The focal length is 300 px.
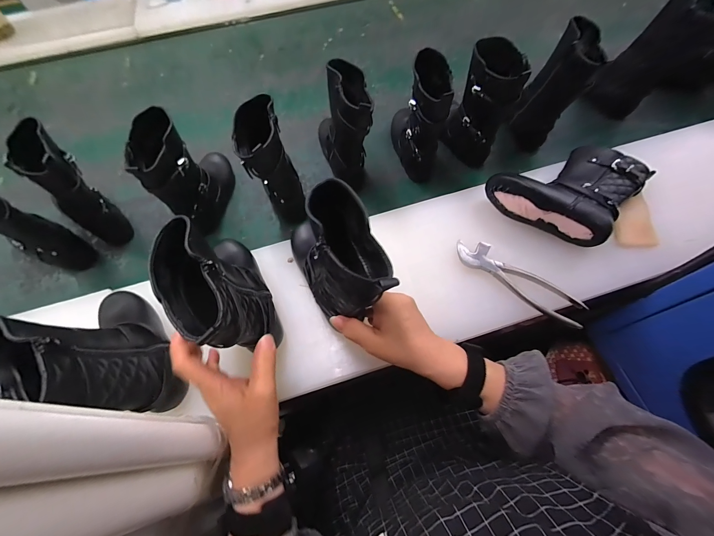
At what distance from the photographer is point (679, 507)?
190 mm

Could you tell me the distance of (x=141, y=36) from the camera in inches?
34.56

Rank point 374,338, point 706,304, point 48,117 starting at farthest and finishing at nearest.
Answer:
point 48,117 → point 706,304 → point 374,338

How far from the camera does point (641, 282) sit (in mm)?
463

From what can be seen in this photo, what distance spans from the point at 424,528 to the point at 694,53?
3.284 ft

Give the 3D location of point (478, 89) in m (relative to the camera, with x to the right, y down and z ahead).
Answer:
(0.200, -0.293, 0.497)

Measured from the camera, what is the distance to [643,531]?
188mm

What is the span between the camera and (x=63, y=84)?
829mm

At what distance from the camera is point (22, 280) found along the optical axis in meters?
0.544

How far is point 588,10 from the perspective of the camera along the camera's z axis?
103.5cm

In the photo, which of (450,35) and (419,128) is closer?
(419,128)

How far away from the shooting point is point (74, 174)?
445 mm

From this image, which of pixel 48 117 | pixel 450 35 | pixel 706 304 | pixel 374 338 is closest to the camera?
pixel 374 338

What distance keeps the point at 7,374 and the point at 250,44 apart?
3.259ft

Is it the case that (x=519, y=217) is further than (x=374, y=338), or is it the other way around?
(x=519, y=217)

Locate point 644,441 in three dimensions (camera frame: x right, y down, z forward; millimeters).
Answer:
(252, 152, 265)

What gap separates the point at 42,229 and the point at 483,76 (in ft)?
2.478

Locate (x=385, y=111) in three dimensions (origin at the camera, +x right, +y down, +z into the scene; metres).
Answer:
(0.068, -0.372, 0.719)

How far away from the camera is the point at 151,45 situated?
90.0 cm

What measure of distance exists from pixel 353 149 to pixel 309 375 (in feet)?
1.189

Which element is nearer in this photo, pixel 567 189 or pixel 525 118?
pixel 567 189

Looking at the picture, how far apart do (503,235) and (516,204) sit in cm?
6.7

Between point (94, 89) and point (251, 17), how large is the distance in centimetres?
49.8
